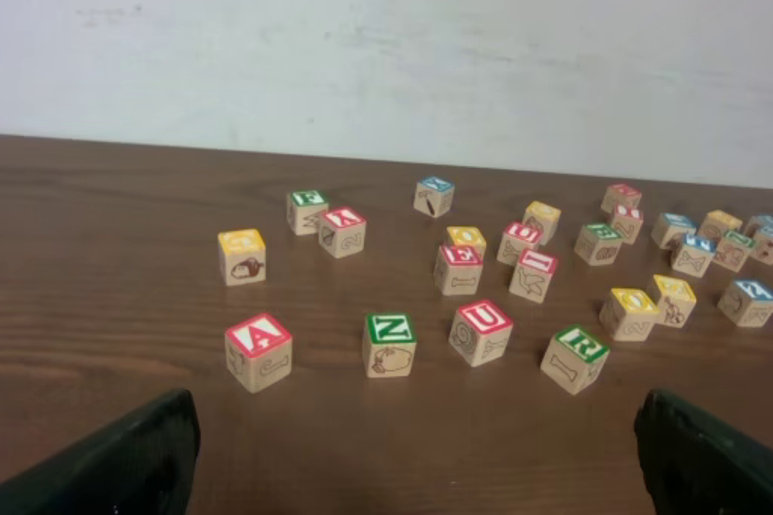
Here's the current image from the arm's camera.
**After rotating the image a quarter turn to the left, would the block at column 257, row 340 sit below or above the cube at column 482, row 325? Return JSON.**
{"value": "below"}

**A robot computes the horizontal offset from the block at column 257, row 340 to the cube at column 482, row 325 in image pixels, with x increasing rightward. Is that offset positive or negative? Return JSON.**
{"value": "positive"}

